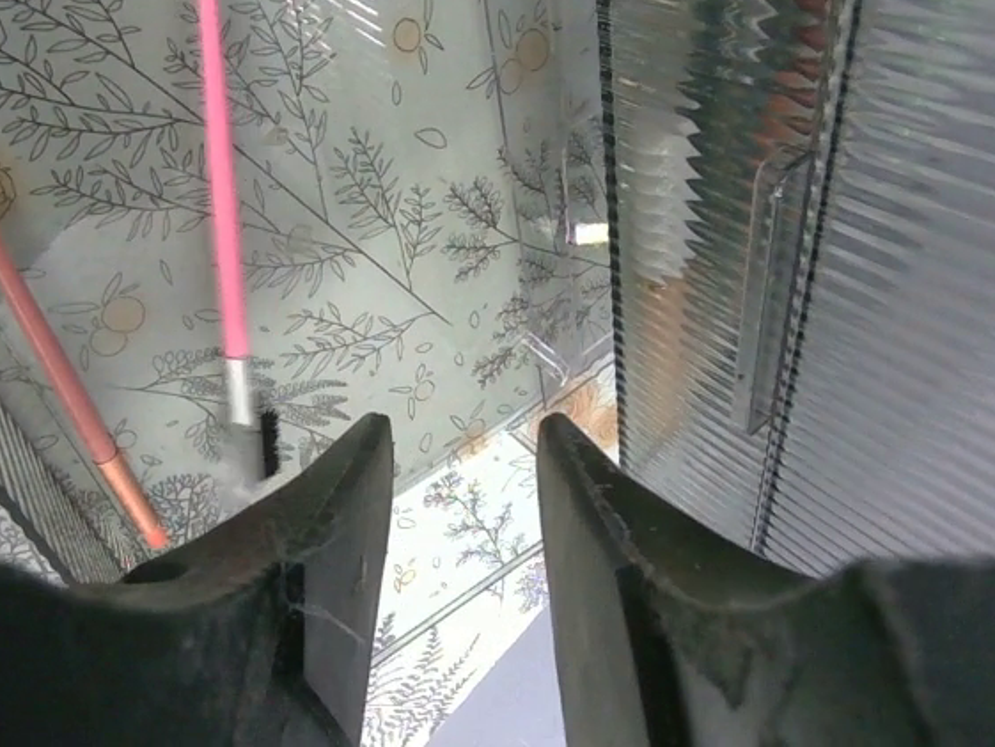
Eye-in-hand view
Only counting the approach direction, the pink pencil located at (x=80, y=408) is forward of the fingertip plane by 2.2 cm.
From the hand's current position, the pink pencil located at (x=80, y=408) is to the left.
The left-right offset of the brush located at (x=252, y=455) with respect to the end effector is 6.3 cm to the left.
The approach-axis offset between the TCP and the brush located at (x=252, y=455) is 3.5 cm.
